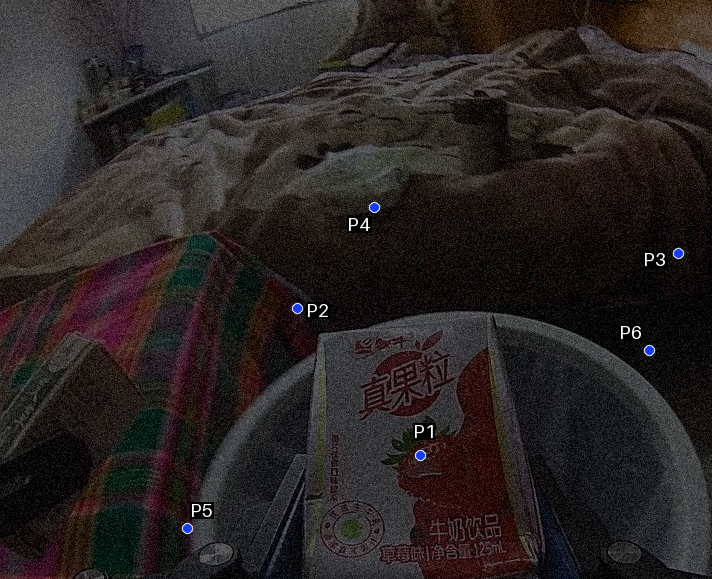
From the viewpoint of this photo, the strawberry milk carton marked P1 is 9.7 cm away.
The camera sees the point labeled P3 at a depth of 53.4 cm.
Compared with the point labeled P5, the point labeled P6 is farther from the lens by 59.0 cm.
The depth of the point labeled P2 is 54.5 cm.
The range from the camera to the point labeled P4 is 57.8 cm.
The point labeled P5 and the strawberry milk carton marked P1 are 19.0 cm apart.
